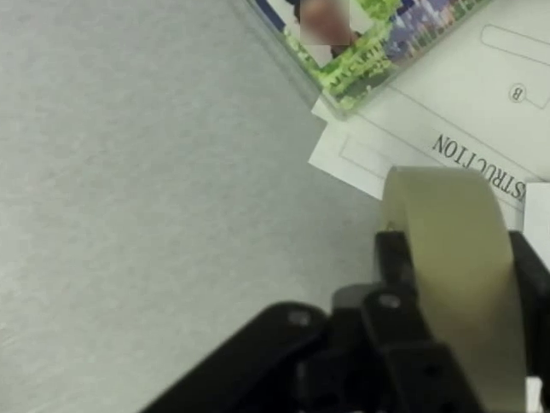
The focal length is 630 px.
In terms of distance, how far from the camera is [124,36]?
0.735 ft

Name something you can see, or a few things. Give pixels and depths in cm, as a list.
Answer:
- tape (455, 195): 17.4 cm

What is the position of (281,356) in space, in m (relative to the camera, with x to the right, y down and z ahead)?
(0.001, 0.026, 0.110)

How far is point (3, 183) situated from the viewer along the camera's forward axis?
9.05 inches

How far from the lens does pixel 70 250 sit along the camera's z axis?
0.777 feet

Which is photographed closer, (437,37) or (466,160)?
(437,37)

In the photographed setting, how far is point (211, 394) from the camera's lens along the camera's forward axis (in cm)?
10.0

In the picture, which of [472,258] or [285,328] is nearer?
[285,328]

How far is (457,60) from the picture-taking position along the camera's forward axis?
238 mm

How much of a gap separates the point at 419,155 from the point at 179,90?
9.5cm

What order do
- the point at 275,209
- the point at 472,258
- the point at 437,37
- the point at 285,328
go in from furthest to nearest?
the point at 275,209
the point at 437,37
the point at 472,258
the point at 285,328

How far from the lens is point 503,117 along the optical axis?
0.802 feet

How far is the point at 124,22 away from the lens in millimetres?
223

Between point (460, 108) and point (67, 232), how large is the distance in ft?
0.511

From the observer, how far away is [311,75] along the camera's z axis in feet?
0.745

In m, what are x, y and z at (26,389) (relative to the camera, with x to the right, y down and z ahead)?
(-0.092, 0.068, 0.245)

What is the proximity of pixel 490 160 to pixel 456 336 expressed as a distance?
0.120 meters

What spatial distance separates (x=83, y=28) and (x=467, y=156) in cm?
15.1
